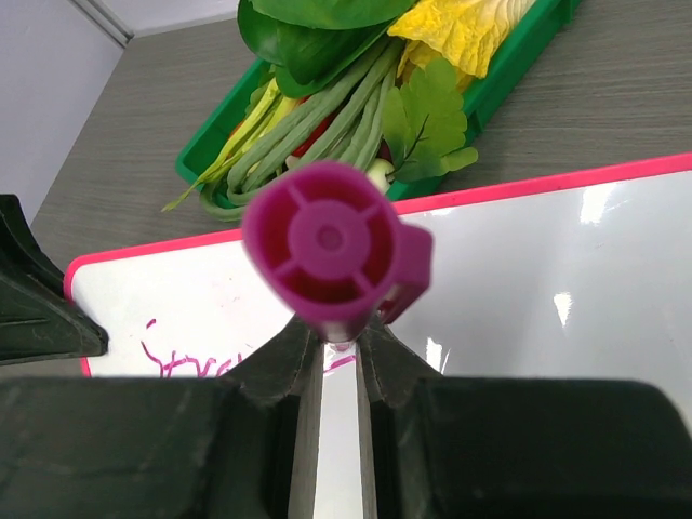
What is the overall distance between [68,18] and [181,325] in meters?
0.733

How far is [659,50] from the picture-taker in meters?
0.327

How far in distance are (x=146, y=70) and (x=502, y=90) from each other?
1.855 feet

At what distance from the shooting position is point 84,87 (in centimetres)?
72.5

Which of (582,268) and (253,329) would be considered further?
(253,329)

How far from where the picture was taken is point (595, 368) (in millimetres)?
158

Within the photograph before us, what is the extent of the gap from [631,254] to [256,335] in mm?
166

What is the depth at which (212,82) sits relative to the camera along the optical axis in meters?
0.567

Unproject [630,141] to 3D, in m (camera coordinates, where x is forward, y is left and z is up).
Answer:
(0.310, -0.209, 0.087)

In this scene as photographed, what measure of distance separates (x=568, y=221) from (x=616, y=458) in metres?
0.146

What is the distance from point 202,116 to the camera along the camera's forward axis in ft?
1.795

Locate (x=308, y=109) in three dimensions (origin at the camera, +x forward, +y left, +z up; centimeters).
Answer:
(31.5, 2.9, 11.1)

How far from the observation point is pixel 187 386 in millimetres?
34

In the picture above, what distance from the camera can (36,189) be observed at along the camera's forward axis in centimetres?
67.2

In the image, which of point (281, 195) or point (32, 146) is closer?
point (281, 195)

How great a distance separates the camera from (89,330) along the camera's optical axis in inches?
9.52

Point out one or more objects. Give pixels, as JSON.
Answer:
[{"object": "magenta marker", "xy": [330, 240]}]

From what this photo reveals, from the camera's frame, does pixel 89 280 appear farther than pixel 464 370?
Yes
